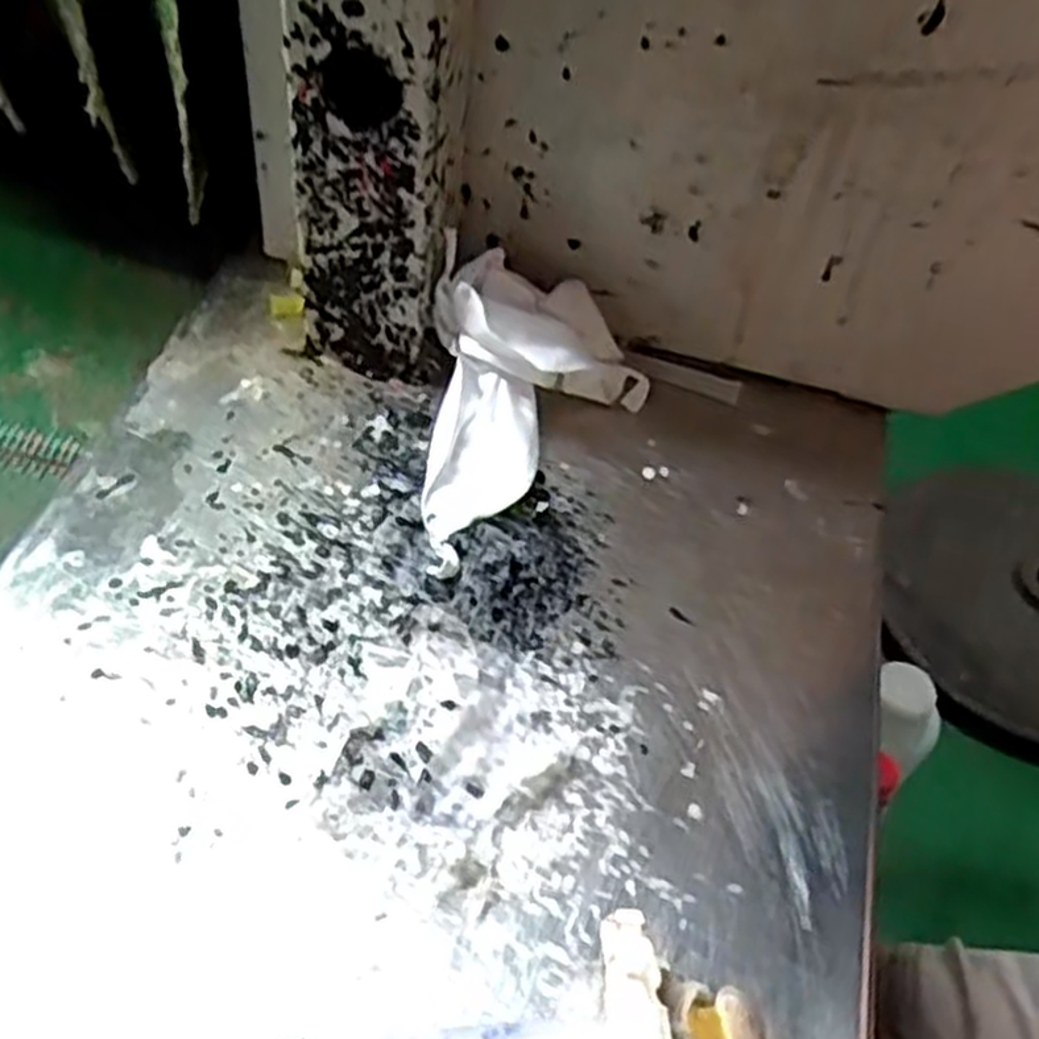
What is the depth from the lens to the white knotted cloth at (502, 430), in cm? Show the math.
Opposite edges: (454, 230), (430, 573)
True size across the view ~ 10.1 cm
Size in the image = sqrt((454 - 430)**2 + (573 - 230)**2) = 344 px
Focal length ~ 1030 px
Depth = focal length * true size / size in the image = 1030 * 10.1 / 344 = 30.2 cm
